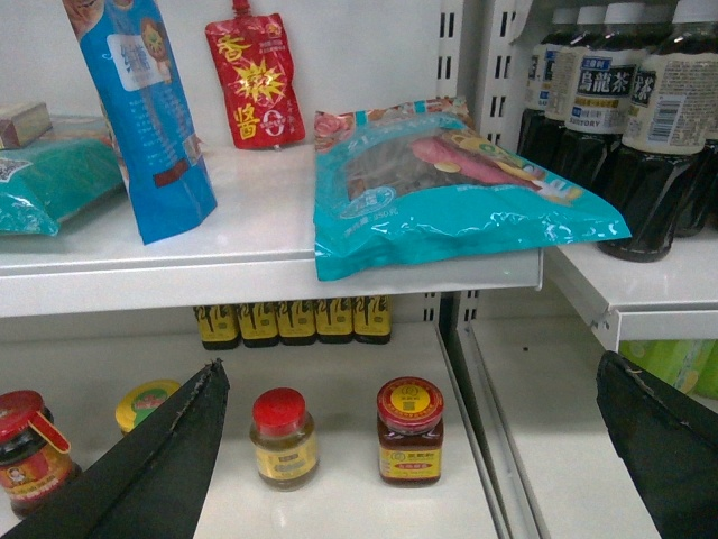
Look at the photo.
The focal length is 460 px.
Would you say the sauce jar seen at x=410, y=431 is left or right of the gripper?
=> Right
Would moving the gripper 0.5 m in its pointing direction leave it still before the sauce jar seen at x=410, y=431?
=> No
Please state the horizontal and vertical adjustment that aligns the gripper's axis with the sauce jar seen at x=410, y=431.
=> 0.035 m to the right / 0.291 m down
